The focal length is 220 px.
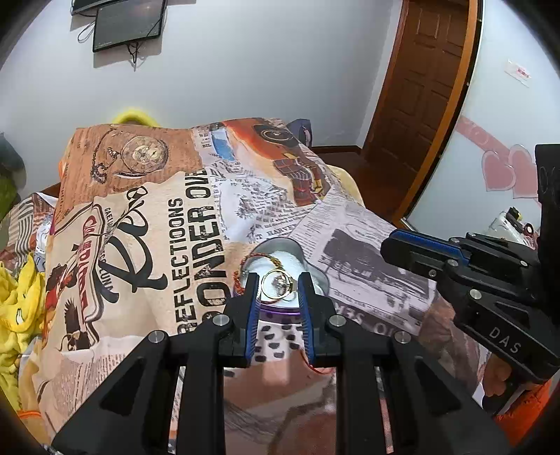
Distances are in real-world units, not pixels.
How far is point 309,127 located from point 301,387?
1488 millimetres

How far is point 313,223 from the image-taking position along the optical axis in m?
0.335

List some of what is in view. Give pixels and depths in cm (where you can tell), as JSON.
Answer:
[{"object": "red string bracelet", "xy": [316, 367]}, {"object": "newspaper-print bedspread", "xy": [147, 217], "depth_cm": 26.9}, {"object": "purple heart-shaped tin", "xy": [280, 309], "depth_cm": 19.6}, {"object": "gold ring", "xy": [276, 284]}, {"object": "wooden door", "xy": [426, 91], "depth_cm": 121.4}]

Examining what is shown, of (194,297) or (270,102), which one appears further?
(270,102)

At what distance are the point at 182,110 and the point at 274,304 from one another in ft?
4.374

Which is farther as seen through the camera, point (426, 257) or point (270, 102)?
point (270, 102)

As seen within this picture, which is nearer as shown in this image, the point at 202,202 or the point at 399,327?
the point at 399,327

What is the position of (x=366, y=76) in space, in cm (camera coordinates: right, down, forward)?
(80.5, -139.1, 153.2)

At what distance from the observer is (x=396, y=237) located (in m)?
0.126

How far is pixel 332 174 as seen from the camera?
1.815 ft

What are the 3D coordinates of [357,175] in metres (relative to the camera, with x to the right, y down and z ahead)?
(0.696, -0.452, 1.818)

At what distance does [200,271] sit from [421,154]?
6.282 feet

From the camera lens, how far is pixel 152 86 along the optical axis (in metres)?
0.880

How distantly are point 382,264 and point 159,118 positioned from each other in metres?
1.369

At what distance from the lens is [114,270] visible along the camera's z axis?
0.642 ft

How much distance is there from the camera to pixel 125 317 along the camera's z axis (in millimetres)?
163

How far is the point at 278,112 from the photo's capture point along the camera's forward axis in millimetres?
1451

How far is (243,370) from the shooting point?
0.527 feet
